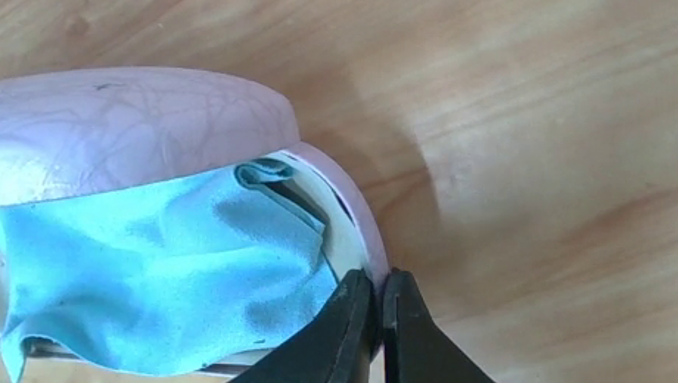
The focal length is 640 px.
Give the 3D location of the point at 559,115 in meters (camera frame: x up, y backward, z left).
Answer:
(0.016, -0.130, -0.047)

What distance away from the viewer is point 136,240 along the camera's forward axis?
175 mm

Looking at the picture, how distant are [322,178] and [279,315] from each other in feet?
0.122

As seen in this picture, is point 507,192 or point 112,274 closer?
point 507,192

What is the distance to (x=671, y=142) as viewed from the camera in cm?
12.0

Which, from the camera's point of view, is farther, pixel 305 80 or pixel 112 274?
pixel 112 274

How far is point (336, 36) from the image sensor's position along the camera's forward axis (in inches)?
5.98

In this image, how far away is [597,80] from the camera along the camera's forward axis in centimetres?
12.4

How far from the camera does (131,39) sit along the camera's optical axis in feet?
0.599

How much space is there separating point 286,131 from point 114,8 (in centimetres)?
8.1

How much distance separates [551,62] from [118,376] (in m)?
0.168

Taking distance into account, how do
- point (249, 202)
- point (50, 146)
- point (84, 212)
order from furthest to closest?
point (84, 212)
point (249, 202)
point (50, 146)

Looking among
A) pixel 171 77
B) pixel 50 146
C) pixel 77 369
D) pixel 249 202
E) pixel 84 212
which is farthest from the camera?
pixel 77 369

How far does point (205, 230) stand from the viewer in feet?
0.533

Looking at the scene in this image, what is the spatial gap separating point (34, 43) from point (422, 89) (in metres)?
0.126

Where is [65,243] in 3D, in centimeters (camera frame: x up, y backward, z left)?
(-1.5, -18.8, 7.7)

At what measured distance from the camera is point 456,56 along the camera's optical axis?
13.8 cm

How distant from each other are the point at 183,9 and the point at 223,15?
0.013m

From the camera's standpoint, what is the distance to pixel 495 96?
5.33 inches

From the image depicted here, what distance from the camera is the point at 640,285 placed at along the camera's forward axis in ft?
0.417

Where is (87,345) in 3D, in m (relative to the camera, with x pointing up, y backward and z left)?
(-0.043, -0.184, 0.070)

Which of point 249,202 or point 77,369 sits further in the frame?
point 77,369
